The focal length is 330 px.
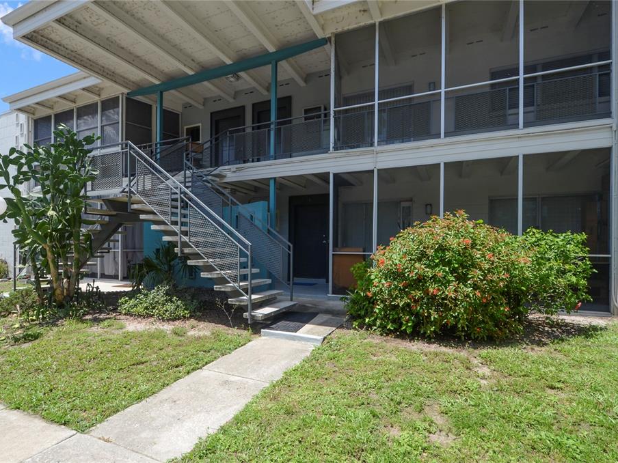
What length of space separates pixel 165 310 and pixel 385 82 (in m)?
7.90

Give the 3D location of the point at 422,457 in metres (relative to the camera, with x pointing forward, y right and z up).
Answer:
(2.27, 0.78, -1.55)

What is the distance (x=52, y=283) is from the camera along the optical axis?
265 inches

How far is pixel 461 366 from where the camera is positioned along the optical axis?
3693mm

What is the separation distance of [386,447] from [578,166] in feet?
27.8

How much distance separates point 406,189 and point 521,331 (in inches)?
217

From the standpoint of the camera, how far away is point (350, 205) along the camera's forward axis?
10.0 metres

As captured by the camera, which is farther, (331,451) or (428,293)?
(428,293)

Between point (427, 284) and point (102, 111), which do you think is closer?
point (427, 284)

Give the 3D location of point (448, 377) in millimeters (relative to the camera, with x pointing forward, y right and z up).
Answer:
(3417, 1439, -1508)

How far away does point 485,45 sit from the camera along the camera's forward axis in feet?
26.9

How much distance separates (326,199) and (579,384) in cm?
782

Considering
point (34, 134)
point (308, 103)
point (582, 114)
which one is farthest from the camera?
point (34, 134)

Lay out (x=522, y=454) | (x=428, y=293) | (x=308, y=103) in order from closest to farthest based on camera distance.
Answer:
(x=522, y=454)
(x=428, y=293)
(x=308, y=103)

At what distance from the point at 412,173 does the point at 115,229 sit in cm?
744

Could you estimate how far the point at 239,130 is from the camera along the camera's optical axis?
450 inches

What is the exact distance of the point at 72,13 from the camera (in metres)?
7.42

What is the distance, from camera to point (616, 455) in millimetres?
2221

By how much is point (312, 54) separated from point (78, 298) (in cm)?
802

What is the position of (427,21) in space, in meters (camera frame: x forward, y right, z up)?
(7.66, 2.75, 4.86)

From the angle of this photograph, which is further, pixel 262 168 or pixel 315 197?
pixel 315 197

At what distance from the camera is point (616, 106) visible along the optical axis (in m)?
5.81

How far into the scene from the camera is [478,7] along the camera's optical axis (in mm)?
7351
